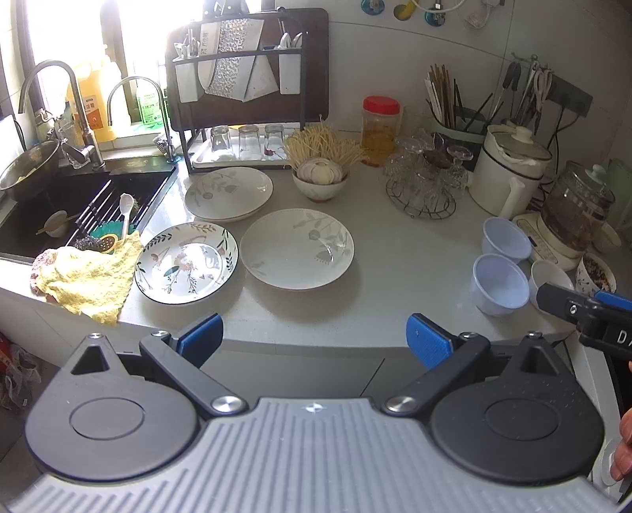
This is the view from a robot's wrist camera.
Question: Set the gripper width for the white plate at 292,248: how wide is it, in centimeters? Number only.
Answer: 18.8

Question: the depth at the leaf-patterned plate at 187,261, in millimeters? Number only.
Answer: 486

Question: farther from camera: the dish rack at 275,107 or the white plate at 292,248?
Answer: dish rack

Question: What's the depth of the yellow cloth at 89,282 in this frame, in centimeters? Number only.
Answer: 43.3

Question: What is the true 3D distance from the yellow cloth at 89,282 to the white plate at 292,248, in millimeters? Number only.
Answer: 400

